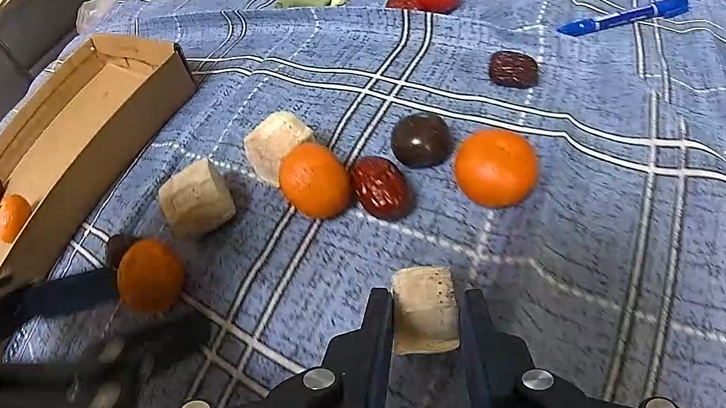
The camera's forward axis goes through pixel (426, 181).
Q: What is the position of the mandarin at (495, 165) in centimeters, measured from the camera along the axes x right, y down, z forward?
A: [2.9, -1.1, 15.7]
